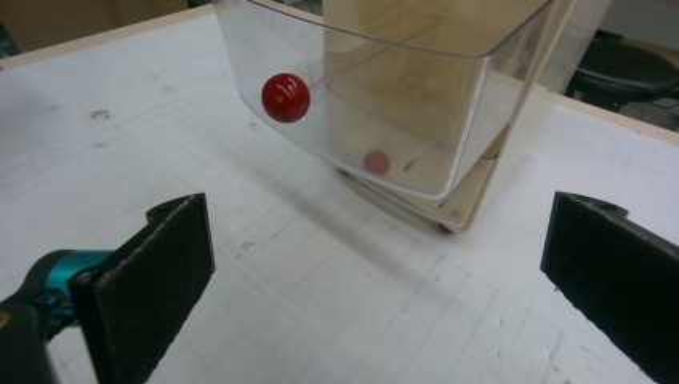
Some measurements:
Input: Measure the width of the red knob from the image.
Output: 0.017 metres
